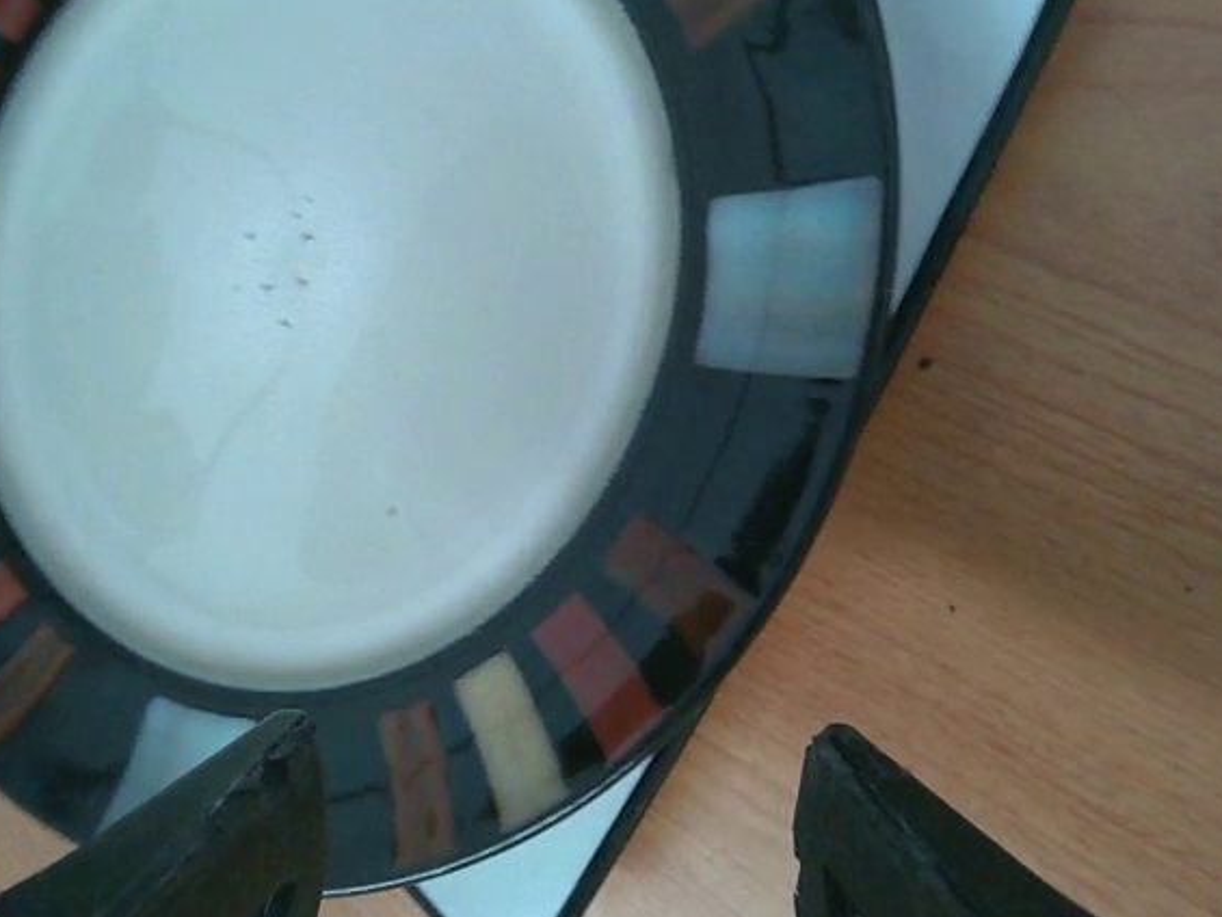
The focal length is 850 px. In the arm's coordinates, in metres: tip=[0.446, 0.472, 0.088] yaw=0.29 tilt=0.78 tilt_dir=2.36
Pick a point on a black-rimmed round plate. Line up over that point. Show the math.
Black-rimmed round plate: pixel (569, 295)
Where the gripper would land: (673, 717)
Offset right in the image ≈ -0.019 m
Offset up in the image ≈ 0.072 m
Image right, in the arm's axes = (cos(yaw), sin(yaw)) = (cos(0.29), sin(0.29)) = (0.958, 0.286)
Image up, in the arm's axes = (-sin(yaw), cos(yaw)) = (-0.286, 0.958)
Move = offset right × image right + offset up × image up = -0.019 × (0.958, 0.286) + 0.072 × (-0.286, 0.958) = (-0.039, 0.064) m
New position = tip + move = (0.446, 0.472) + (-0.039, 0.064) = (0.407, 0.536) m
Length of the move = √((-0.039)² + 0.064²) = 0.075 m
Already lined up (within 0.02 m)? 0.075 ≥ 0.02, so no
